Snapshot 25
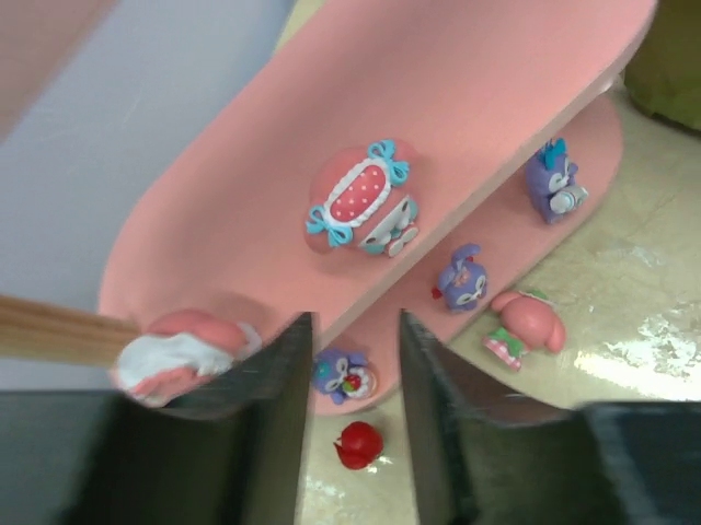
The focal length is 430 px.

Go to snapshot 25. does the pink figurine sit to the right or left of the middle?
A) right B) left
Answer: A
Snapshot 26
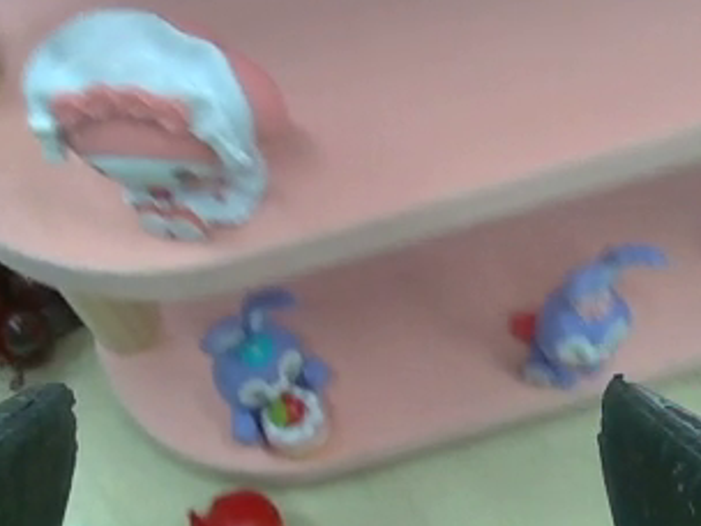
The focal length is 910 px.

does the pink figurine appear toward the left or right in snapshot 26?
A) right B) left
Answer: B
